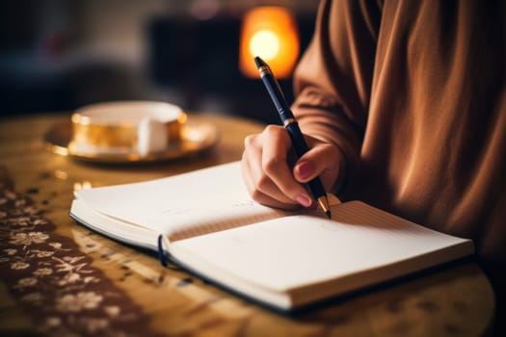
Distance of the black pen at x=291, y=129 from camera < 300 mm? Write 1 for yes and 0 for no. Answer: 0
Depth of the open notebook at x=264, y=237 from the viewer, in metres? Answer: roughly 0.564 m
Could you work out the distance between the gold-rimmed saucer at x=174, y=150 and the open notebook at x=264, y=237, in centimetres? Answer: roughly 31.9 cm
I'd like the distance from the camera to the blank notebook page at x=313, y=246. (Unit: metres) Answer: roughly 0.549 m
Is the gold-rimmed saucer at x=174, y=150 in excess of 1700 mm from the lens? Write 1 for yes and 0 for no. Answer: 0
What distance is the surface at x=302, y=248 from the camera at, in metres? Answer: roughly 0.544 m
